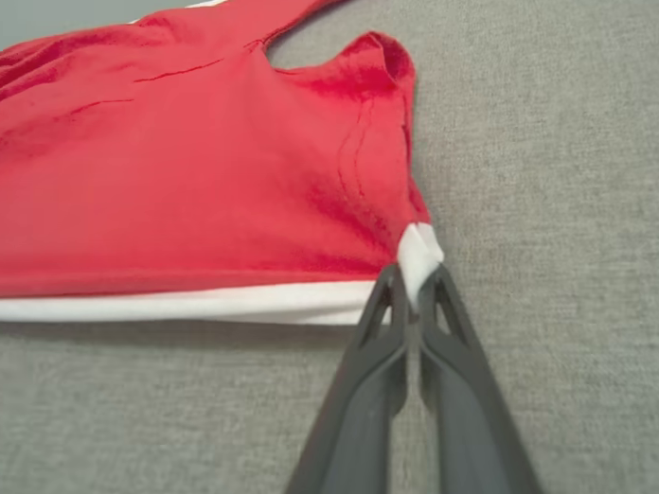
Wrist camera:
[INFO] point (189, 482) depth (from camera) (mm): 130
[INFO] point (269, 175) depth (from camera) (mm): 176
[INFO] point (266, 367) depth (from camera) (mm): 139
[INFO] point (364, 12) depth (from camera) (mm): 263
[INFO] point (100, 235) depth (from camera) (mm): 194
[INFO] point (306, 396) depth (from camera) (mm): 130
